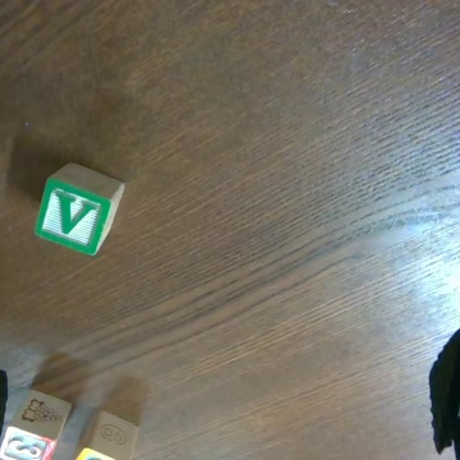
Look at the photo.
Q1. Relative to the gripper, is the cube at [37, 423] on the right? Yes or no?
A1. No.

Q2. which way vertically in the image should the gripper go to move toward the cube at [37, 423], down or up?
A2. Down.

